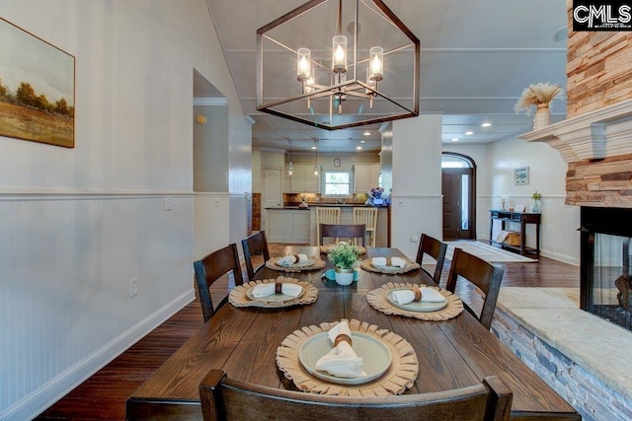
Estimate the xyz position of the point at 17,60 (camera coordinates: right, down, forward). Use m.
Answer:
(-1.41, -0.71, 1.38)

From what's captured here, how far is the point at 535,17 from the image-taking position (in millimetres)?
3289

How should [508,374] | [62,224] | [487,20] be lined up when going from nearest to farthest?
[508,374]
[62,224]
[487,20]

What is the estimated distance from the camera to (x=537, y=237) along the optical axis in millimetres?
5523

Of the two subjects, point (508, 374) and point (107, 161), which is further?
point (107, 161)

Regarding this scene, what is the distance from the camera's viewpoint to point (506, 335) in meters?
1.88

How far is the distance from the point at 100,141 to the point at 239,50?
2558 millimetres

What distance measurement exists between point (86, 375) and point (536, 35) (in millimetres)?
5344

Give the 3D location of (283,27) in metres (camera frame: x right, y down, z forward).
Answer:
(-0.39, -2.21, 3.52)

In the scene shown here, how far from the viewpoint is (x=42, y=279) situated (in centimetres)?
154

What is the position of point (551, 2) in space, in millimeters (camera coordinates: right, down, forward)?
(2519, -2228, 3119)

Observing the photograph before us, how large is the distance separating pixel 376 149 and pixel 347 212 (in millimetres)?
3935

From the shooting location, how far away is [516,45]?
11.8 feet

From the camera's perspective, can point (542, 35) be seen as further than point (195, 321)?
Yes

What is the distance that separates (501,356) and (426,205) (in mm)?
4248

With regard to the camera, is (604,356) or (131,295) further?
(131,295)

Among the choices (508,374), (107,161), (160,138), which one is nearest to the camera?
(508,374)

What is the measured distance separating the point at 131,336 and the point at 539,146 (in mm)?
6909

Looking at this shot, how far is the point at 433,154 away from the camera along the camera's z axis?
4.77 m

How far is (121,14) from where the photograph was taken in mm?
2061

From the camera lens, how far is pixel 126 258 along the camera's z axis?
7.07 feet

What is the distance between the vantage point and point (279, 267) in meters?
1.65

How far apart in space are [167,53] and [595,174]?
3262 mm
